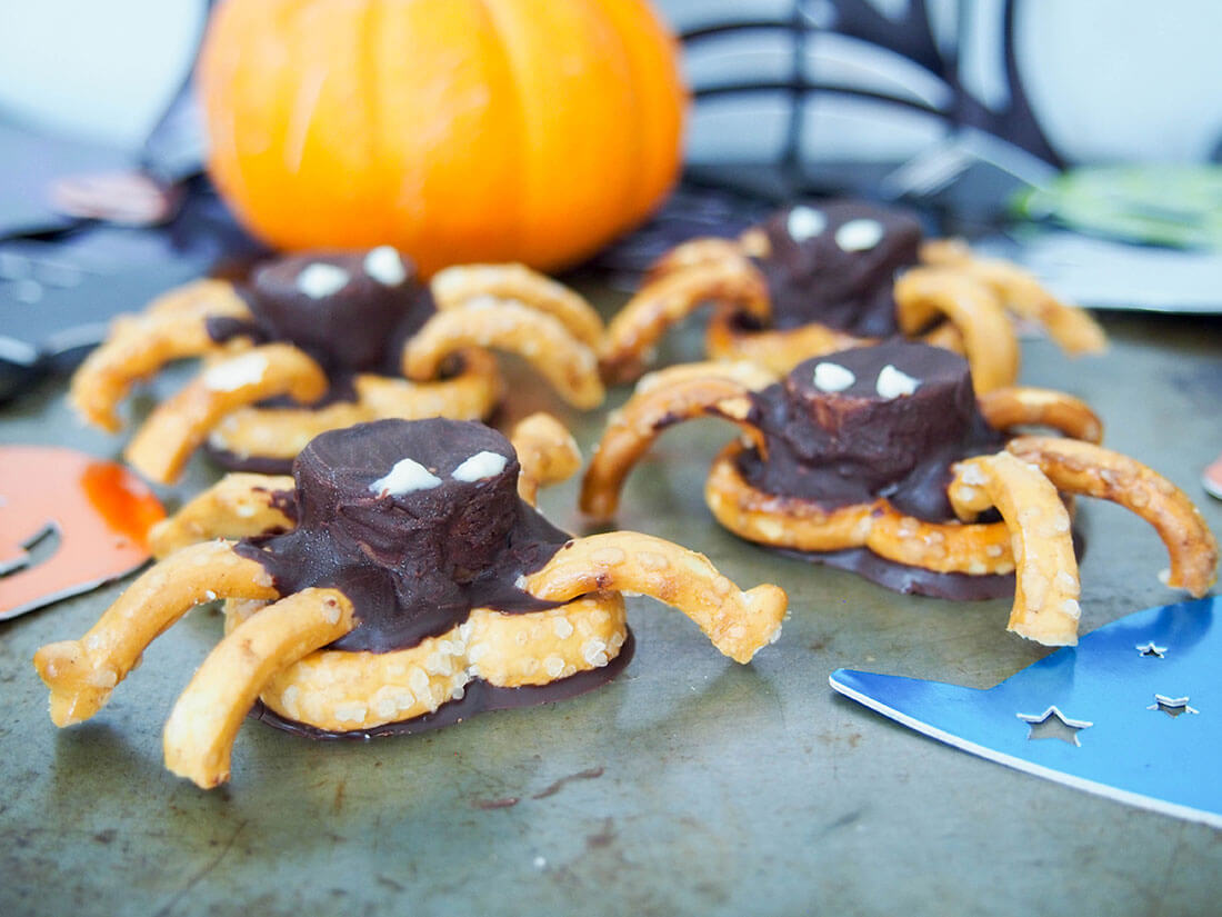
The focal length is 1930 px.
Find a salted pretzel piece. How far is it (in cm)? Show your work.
Location: (444, 663)
Edges: (261, 696), (624, 630)
Size in pixels = sqrt((624 - 261)^2 + (696 - 630)^2) = 369 px
Actual size: about 4.1 cm
Depth = focal length * actual size / size in pixels = 1930 * 4.1 / 369 = 21.4 cm
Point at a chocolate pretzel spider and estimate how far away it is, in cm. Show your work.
Location: (394, 594)
Edges: (34, 660), (773, 587)
Size in pixels = sqrt((773 - 34)^2 + (660 - 587)^2) = 743 px
Actual size: about 8.4 cm
Depth = focal length * actual size / size in pixels = 1930 * 8.4 / 743 = 21.8 cm
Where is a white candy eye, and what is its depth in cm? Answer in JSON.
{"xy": [404, 479], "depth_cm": 21.3}
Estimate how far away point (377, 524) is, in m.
0.214
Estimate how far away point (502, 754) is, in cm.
21.3
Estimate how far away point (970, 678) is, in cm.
22.4
